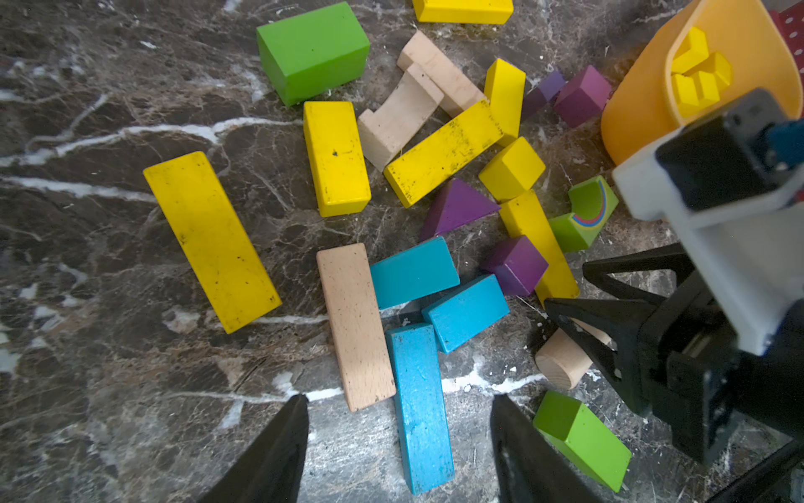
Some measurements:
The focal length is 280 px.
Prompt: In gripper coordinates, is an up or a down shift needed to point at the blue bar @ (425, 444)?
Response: Down.

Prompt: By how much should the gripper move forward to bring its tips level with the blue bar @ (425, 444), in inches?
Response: 1.6 in.

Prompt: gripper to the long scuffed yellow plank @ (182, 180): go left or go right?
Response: Left.

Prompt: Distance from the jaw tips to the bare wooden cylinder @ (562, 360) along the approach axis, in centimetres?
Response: 8.3 cm.

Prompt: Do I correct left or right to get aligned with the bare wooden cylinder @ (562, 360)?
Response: Right.

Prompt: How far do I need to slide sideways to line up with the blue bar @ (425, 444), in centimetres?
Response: 1.6 cm right.

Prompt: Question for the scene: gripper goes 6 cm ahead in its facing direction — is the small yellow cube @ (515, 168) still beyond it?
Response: Yes.

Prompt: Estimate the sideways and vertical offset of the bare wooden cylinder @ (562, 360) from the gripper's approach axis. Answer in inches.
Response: 4.6 in right, then 2.7 in down.

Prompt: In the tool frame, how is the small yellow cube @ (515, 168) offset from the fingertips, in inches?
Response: 3.4 in right, then 1.8 in up, then 5.8 in forward.

